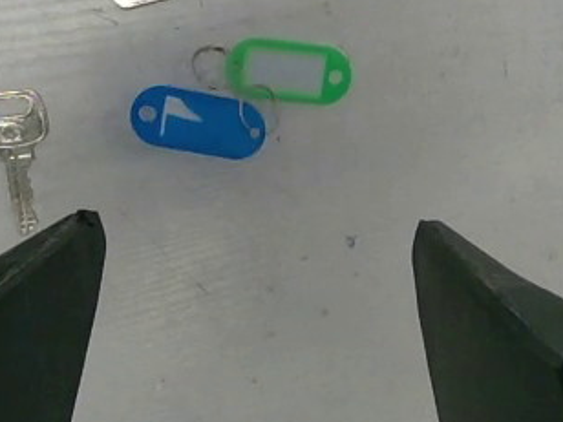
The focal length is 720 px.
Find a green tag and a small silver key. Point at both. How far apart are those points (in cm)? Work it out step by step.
Green tag: pixel (284, 70), depth: about 27.5 cm
Small silver key: pixel (15, 128), depth: about 25.7 cm
Difference across the image: about 9.9 cm
Depth difference = 27.5 - 25.7 = 1.8 cm
Total distance = sqrt(difference across the image^2 + depth difference^2) = sqrt(9.9^2 + 1.8^2) = 10.1 cm
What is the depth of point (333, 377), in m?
0.299
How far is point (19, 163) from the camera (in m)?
0.259
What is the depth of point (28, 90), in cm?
25.6
